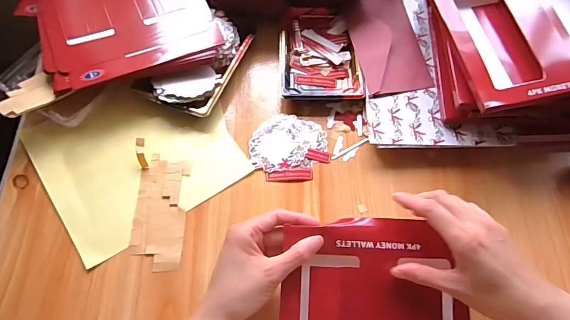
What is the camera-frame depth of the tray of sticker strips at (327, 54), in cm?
51.9
